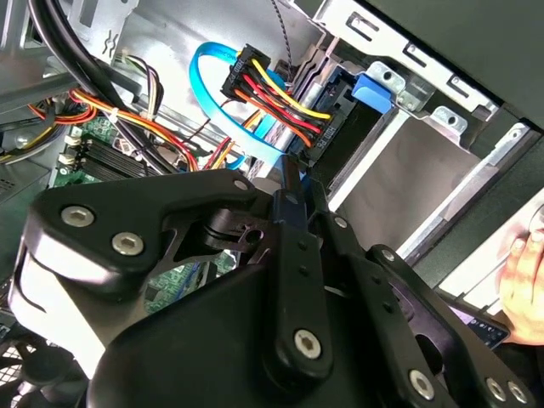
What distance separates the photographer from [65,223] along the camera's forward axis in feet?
0.222

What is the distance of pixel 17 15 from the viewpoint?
6.84 inches

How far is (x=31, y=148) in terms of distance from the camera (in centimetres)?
29.3

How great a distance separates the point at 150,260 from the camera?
0.070 m

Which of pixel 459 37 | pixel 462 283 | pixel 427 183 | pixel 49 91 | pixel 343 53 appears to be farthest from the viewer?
pixel 462 283

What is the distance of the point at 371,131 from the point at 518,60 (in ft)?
0.192

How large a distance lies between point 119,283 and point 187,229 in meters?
0.033

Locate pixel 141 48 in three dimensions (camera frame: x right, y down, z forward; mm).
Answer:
(-110, -130, 282)

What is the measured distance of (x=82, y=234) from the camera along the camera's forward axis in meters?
0.068

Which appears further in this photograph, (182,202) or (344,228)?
(344,228)

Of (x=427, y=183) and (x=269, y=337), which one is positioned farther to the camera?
(x=427, y=183)

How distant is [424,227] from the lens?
0.162 meters

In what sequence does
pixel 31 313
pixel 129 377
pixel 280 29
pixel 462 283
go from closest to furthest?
pixel 129 377, pixel 31 313, pixel 280 29, pixel 462 283

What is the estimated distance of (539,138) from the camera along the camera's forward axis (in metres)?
0.134

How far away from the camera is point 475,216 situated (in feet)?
0.494

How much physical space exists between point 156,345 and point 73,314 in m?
0.021

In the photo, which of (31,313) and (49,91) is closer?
(31,313)

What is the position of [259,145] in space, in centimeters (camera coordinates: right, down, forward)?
(-0.6, -2.7, 16.3)

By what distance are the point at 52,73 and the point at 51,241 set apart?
22.5 cm

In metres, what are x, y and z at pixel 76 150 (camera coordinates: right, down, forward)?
(-0.169, -0.044, 0.289)

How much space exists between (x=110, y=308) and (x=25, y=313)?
0.028 meters

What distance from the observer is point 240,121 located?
311 mm

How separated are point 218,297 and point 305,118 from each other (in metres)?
0.099
